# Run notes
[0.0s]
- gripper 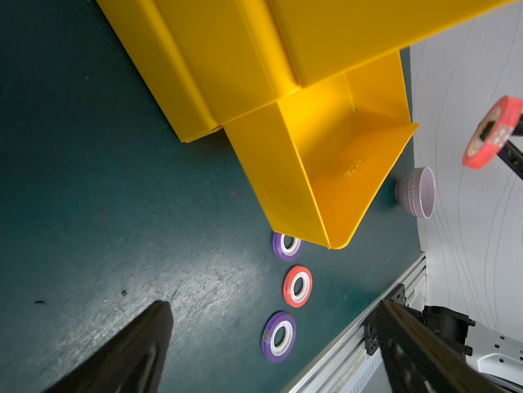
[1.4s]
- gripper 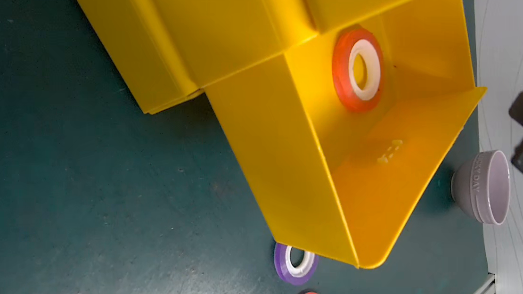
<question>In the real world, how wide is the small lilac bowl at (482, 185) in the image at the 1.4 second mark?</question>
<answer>104 mm</answer>
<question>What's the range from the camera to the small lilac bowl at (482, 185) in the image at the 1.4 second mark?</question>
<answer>483 mm</answer>
